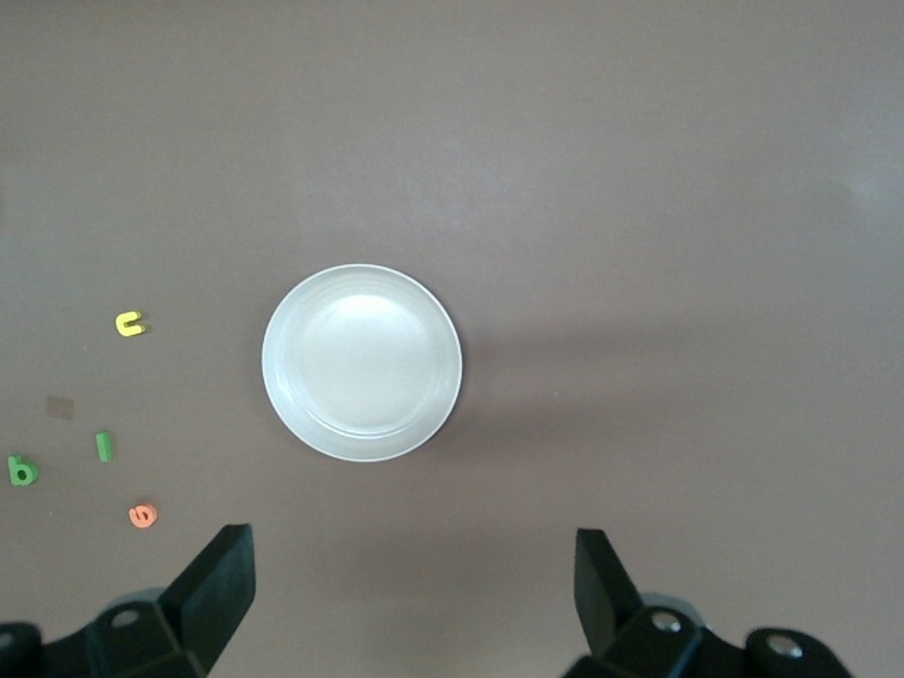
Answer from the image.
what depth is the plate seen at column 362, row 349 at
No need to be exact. About 0.56 metres from the camera.
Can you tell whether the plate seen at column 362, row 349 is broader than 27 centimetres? no
